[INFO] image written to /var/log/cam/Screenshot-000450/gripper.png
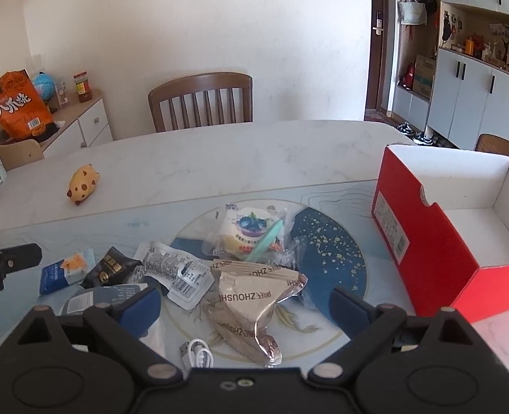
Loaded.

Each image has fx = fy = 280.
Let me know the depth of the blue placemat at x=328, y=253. Along the camera's viewing axis, the blue placemat at x=328, y=253 is 0.331 m out.
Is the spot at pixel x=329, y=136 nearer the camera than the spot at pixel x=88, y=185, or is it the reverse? Comparing how far the spot at pixel x=329, y=136 and the spot at pixel x=88, y=185 are from the camera, the nearer is the spot at pixel x=88, y=185.
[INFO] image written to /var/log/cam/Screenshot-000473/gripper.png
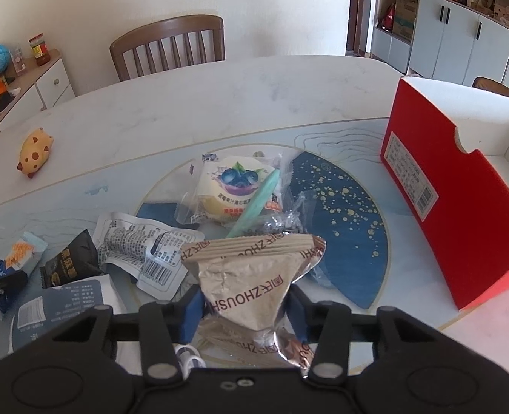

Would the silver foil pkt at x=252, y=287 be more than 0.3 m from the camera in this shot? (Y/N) N
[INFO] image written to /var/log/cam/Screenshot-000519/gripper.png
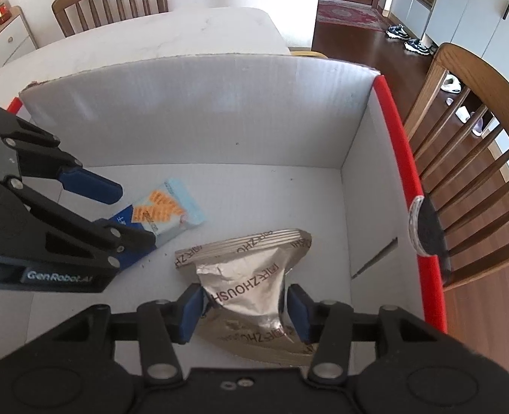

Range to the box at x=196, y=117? Looking through the camera, the box at x=196, y=117 is about 0.197 m away.
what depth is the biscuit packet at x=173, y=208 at The camera sees the biscuit packet at x=173, y=208 at a depth of 0.207 m.
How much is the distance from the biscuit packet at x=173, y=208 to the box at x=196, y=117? A straight line from the biscuit packet at x=173, y=208 to the box at x=196, y=117 would be 0.070 m long.
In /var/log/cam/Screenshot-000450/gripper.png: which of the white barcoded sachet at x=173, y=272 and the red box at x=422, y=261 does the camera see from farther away Of the white barcoded sachet at x=173, y=272 and the red box at x=422, y=261, the more remote from the camera is the white barcoded sachet.
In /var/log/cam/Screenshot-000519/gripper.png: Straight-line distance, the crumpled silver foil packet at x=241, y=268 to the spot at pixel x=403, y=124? The 3D distance between the crumpled silver foil packet at x=241, y=268 and the spot at pixel x=403, y=124 comes to 0.683 m.
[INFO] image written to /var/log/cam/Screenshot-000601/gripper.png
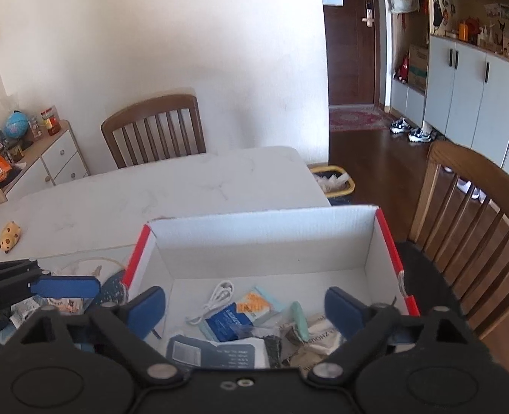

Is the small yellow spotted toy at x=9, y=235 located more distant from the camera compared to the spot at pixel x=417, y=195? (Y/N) N
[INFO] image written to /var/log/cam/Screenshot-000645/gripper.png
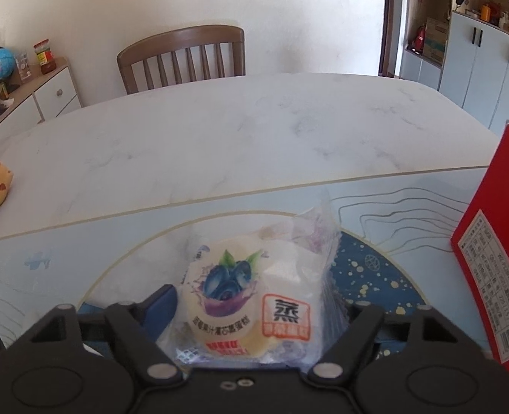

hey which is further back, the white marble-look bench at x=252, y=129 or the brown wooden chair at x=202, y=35 For the white marble-look bench at x=252, y=129 versus the brown wooden chair at x=202, y=35, the deeper object is the brown wooden chair.
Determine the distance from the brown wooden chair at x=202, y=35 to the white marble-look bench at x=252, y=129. Straight-line distance, the brown wooden chair at x=202, y=35 to the white marble-look bench at x=252, y=129: 0.769 m.
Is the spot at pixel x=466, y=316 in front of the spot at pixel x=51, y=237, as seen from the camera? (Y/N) Y
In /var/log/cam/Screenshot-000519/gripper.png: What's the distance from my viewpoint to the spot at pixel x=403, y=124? The camera sees the spot at pixel x=403, y=124 at a depth of 0.638 m.
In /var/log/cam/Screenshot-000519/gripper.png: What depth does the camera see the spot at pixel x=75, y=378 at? Seen from the camera, the spot at pixel x=75, y=378 lies at a depth of 0.043 m.
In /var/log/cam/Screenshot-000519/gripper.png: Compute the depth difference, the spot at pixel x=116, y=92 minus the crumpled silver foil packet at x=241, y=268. The depth of the spot at pixel x=116, y=92 exceeds that of the crumpled silver foil packet at x=241, y=268 by 0.030 m.
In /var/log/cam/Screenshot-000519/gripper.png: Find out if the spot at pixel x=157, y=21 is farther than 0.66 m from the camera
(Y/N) N
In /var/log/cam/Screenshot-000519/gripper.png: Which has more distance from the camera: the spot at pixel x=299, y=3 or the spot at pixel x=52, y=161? Depth comparison of the spot at pixel x=52, y=161 and the spot at pixel x=299, y=3: the farther is the spot at pixel x=299, y=3.
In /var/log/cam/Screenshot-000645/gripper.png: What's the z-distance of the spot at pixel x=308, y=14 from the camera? The distance between the lens and the spot at pixel x=308, y=14 is 0.889 m.
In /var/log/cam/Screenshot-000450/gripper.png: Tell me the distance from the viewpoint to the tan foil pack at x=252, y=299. The distance between the lens and the tan foil pack at x=252, y=299 is 0.232 m.
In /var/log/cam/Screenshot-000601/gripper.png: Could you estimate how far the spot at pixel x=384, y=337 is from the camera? The spot at pixel x=384, y=337 appears at a camera distance of 0.067 m.
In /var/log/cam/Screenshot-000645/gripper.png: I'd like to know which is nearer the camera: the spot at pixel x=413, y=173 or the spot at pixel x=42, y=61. Of the spot at pixel x=413, y=173 and the spot at pixel x=42, y=61, the lower depth value goes to the spot at pixel x=413, y=173.
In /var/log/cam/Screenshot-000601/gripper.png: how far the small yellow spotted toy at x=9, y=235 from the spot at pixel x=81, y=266 From the small yellow spotted toy at x=9, y=235 to the spot at pixel x=81, y=266 it is 0.282 m.
